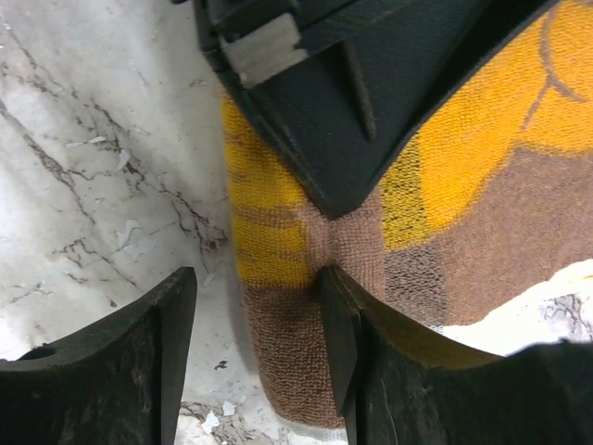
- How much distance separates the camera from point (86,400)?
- 5.9 centimeters
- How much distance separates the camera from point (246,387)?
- 18.0 centimeters
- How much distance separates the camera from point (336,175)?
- 12.1 centimeters
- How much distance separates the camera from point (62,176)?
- 12.7 centimeters
